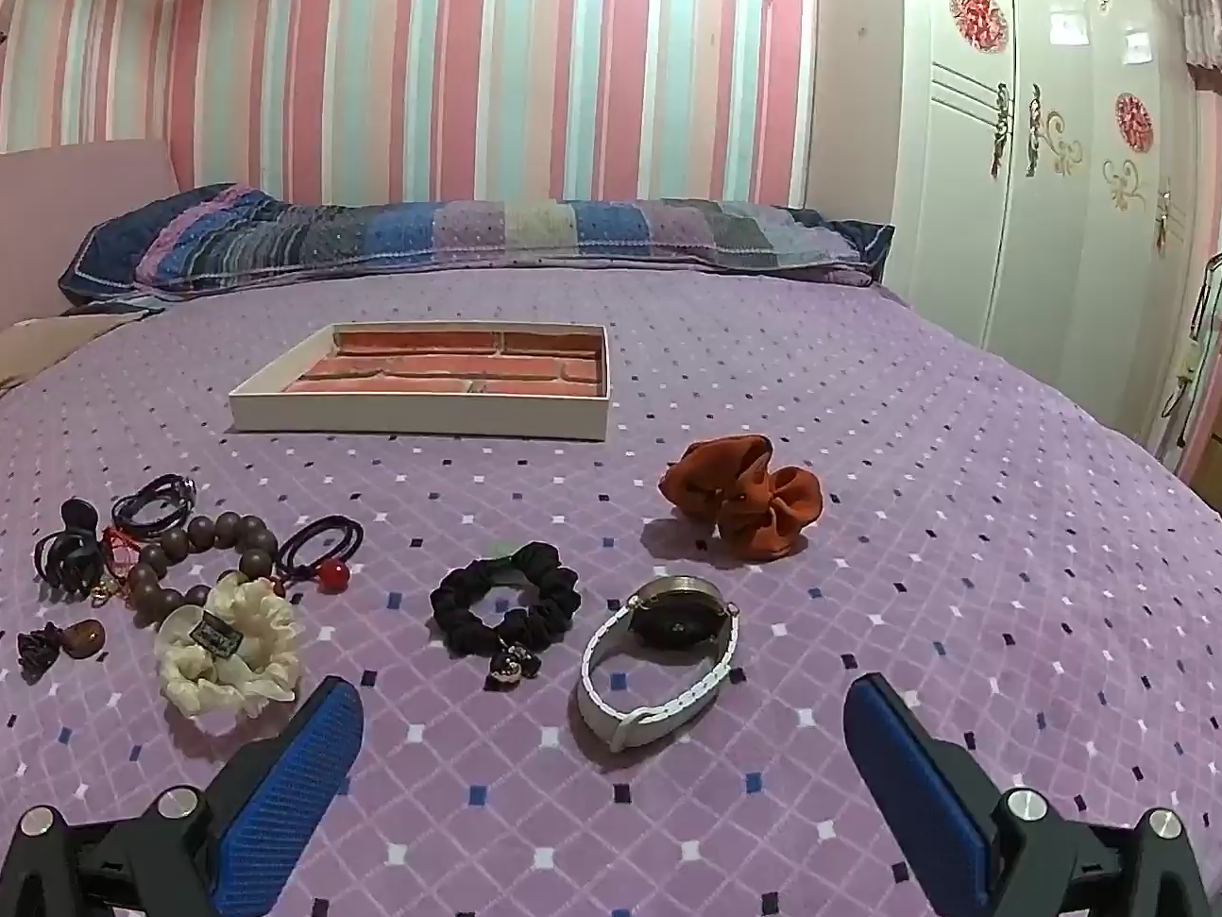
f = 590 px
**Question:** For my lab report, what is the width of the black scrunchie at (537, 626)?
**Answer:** approx. 6.4 cm

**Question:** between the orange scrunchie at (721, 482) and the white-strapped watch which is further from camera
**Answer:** the orange scrunchie

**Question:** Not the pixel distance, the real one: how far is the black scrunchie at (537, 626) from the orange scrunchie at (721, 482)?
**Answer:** approx. 12.3 cm

